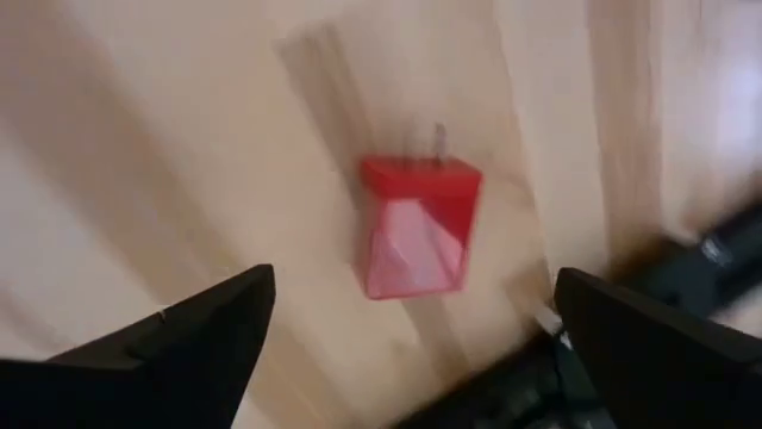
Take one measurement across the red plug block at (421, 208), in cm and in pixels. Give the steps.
Real size ≈ 6.1 cm
Endpoints: (419, 157), (425, 294)
Apparent size = sqrt((425 - 419)^2 + (294 - 157)^2) = 137 px
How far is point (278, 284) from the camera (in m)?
0.174
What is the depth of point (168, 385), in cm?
6.2
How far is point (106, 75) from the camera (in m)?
0.122
